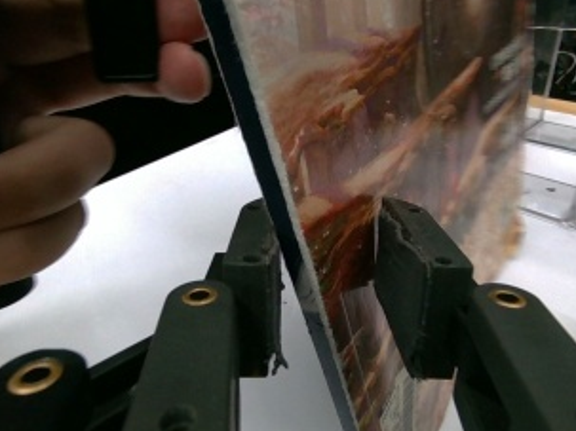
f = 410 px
From the viewpoint of this photo, point (358, 367) is 11.4cm away.
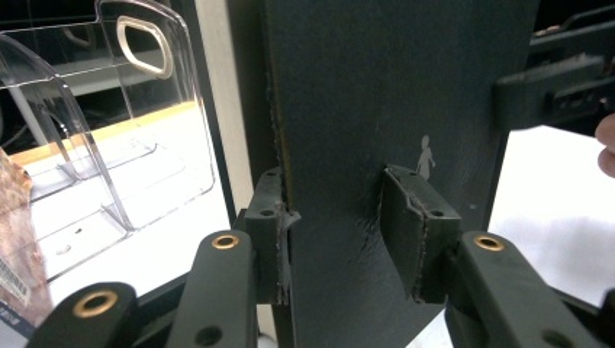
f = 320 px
From the viewpoint of this photo, point (158, 226) is 25.0cm away.
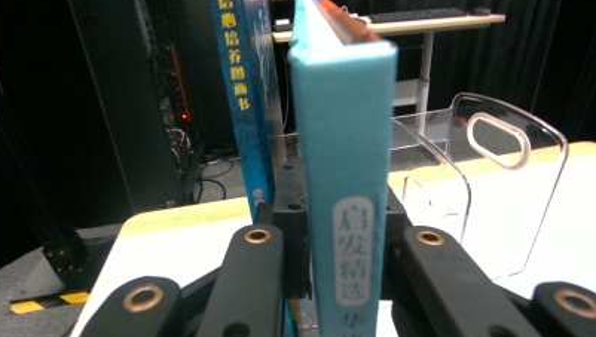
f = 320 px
From the viewpoint of this photo, point (207, 171) is 195.6cm away.
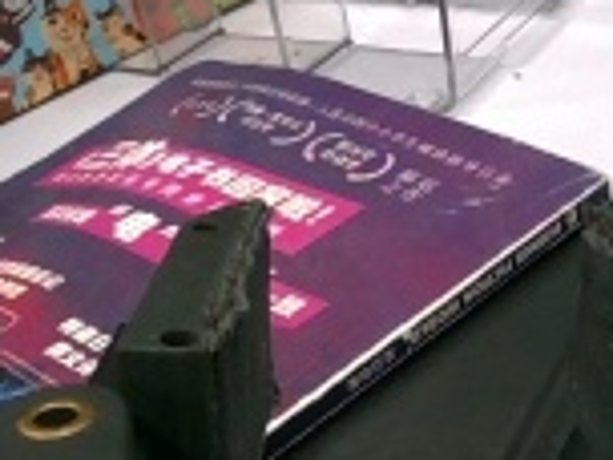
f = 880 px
From the viewpoint of this photo, point (10, 264) is 23.0cm away.
